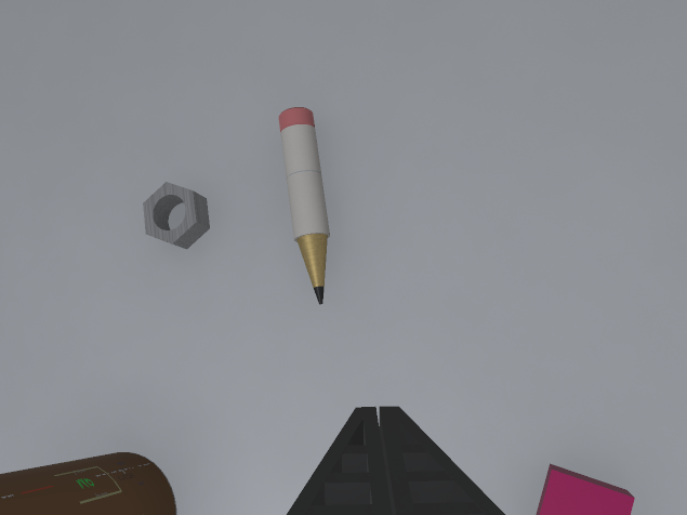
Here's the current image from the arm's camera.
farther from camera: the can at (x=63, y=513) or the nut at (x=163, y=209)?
The nut lies farther out.
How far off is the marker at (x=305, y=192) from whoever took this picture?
About 27.3 centimetres.
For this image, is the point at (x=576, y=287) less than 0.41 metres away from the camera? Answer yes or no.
yes
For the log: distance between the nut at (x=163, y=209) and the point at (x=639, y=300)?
20.7 centimetres or so.
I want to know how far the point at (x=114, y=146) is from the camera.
Around 32.1 centimetres.
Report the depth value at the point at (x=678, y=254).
Around 24.5 centimetres.
